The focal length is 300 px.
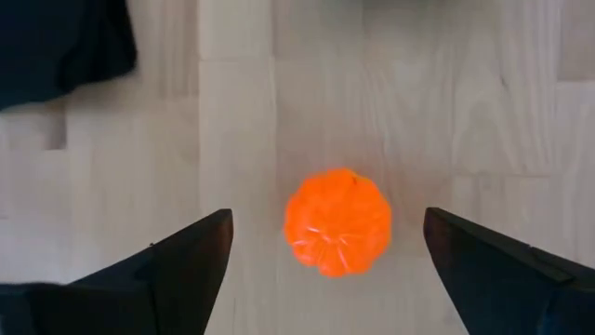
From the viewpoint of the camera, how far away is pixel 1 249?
0.21 m

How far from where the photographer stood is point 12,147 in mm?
205

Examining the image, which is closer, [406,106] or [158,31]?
[406,106]

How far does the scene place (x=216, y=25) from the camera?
0.572 feet

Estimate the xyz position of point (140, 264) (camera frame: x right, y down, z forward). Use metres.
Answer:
(-0.033, 0.020, 0.063)

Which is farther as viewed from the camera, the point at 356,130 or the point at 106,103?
the point at 106,103

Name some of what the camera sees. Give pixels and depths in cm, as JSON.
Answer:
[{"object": "orange ball", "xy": [337, 221], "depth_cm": 13.2}]

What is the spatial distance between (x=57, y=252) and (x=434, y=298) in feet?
0.79

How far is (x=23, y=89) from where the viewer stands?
16.3 centimetres

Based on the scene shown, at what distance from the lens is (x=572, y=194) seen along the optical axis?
14.7cm

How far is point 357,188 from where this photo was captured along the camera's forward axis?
13.7cm

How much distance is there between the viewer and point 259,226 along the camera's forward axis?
177 mm

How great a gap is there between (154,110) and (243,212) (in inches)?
3.28

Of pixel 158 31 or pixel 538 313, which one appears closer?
pixel 538 313

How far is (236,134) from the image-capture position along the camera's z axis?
6.93 inches

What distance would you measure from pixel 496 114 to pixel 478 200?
4.4 centimetres

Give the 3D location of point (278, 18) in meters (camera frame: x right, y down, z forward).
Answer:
(-0.011, -0.084, 0.168)

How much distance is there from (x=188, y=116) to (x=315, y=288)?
0.412 ft
